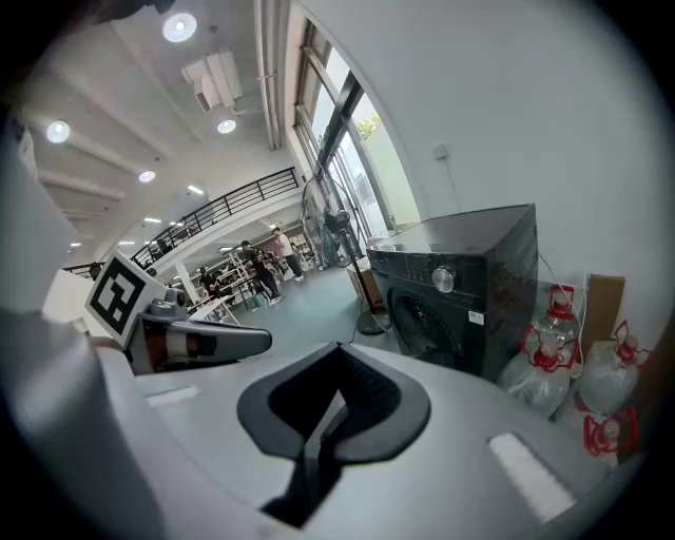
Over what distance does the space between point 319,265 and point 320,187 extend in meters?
2.13

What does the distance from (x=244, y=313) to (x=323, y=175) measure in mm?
3709

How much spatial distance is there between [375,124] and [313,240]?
3.28 m

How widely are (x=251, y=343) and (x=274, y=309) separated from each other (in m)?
3.04

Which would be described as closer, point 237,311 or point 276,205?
point 237,311

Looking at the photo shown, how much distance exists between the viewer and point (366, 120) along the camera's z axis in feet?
5.03

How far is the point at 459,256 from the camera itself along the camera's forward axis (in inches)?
11.56

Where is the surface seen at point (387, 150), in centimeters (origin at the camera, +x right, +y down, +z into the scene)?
(53.5, -132.5, 153.1)

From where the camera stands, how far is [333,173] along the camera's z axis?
3.11 metres

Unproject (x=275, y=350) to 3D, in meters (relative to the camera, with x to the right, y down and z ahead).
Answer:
(-0.740, 0.961, 1.630)

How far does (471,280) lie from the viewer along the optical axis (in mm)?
282

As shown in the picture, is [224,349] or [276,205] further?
[276,205]

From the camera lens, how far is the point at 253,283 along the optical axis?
12.011 ft

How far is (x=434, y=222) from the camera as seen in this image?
72.7 centimetres

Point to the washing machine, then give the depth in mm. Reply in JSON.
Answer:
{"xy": [454, 285], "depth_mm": 324}

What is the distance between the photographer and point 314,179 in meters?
3.75

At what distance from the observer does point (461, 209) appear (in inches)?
34.32

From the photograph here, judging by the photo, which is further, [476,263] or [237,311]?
[237,311]
